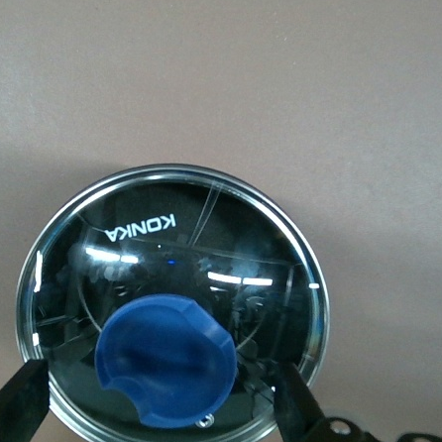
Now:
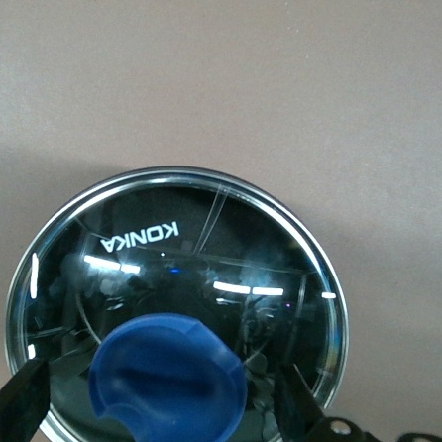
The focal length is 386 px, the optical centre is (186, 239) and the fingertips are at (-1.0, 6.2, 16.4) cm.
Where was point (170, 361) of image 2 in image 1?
[168, 338]
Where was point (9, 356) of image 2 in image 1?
[19, 340]
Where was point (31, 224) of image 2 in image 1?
[35, 219]
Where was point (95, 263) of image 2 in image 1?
[97, 254]
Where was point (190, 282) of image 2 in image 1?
[185, 272]
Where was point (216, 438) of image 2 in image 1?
[209, 406]
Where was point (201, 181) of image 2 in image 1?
[196, 178]
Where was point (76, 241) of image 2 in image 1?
[80, 233]
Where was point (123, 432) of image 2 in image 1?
[124, 410]
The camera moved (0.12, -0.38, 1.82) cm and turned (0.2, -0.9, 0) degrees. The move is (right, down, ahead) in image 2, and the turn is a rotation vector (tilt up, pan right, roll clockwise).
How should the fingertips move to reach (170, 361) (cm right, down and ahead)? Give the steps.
Same point in image 1: (168, 338)
Lens distortion: small
Without the rotation = (168, 338) rotated by (-0.2, 0.9, 0) degrees = (174, 339)
Shift in y = 339 − 361 = -22 px
Pixels from centre = 339 − 239 = 100 px
Depth = (focal length × move down − pixels from centre × move ahead) ÷ shift = (386 × (-0.38) − 100 × 1.82) ÷ (-22) = (-146.68 − 182) ÷ (-22) = -328.68 ÷ (-22) = 14.9 cm
Right of the camera = (x − centre x) × depth ÷ focal length = (170 − 186) × 14.9 ÷ 386 = -0.6 cm
Down from the camera = (y − centre y) × depth ÷ focal length = (361 − 239) × 14.9 ÷ 386 = 4.7 cm
From the fingertips = (right, down, depth) − fingertips = (-0.6, 4.7, 14.9) − (-1.0, 6.2, 16.4) = (0.4, -1.5, -1.5) cm
Between the fingers? maybe
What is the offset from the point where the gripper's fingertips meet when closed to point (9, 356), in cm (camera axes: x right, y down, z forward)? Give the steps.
Same point in image 1: (19, 340)
Lens distortion: small
Without the rotation = (19, 340) rotated by (-0.2, 0.9, 0) degrees = (26, 341)
Shift in x = 26 − 9 = 17 px
Pixels from centre = 26 − 186 = -160 px
Depth = (focal length × move right − pixels from centre × move ahead) ÷ shift = (386 × 0.12 − (-160) × 1.82) ÷ 17 = (46.32 − (-291.2)) ÷ 17 = 337.52 ÷ 17 = 19.9 cm
Right of the camera ≈ -9.2 cm
Down from the camera ≈ 6.1 cm
From the fingertips = (right, down, depth) − fingertips = (-9.2, 6.1, 19.9) − (-1.0, 6.2, 16.4) = (-8.2, -0.1, 3.5) cm
Between the fingers? no
